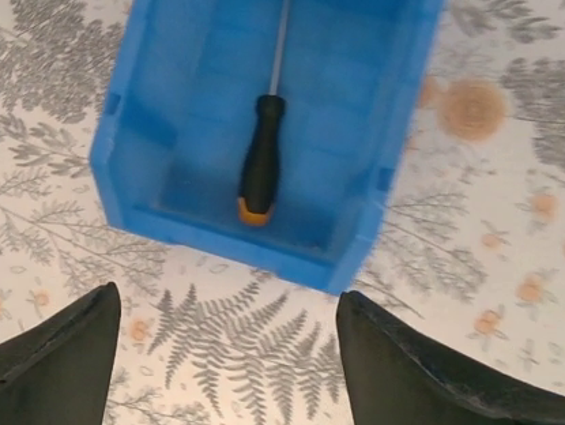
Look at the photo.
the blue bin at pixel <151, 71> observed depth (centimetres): 29.9
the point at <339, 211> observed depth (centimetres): 37.5
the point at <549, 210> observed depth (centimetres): 37.3
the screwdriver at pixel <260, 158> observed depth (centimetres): 35.6
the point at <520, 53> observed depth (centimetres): 37.7
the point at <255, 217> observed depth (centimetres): 35.4
